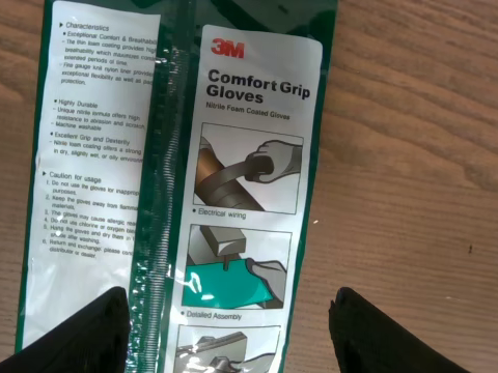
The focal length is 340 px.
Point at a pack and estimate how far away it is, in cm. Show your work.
Position in the image: (187, 79)
Opposite edges: (32, 169), (310, 192)
Apparent span = √((310 − 32)² + (192 − 169)²) = 279 px
Actual span ≈ 13.3 cm
Depth = focal length × actual span / apparent span = 340 × 13.3 / 279 = 16.2 cm
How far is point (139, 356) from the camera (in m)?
0.157
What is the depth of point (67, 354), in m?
0.062
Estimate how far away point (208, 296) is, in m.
0.159
